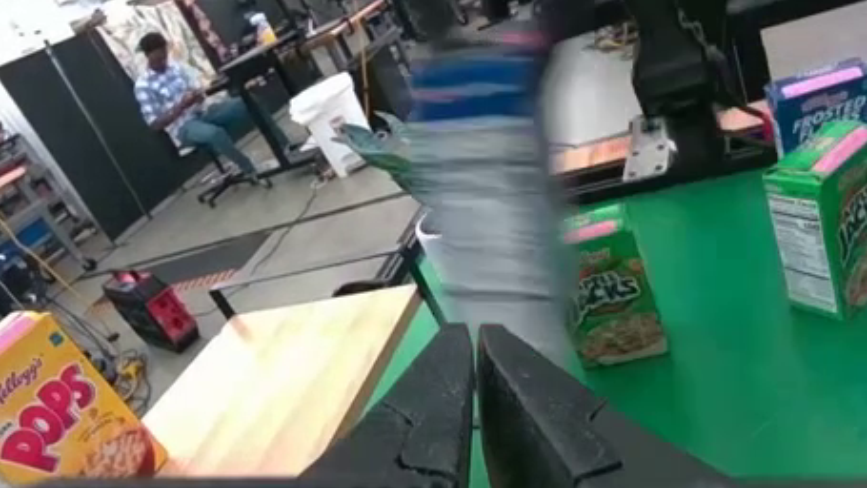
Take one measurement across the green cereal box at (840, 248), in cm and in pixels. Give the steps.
Actual size ≈ 13.5 cm
Edge pixels: (819, 130), (853, 314)
Size in the image = √((853 − 819)² + (314 − 130)²) = 187 px
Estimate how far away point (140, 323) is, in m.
3.302
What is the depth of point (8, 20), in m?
5.135
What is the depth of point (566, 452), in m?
0.063
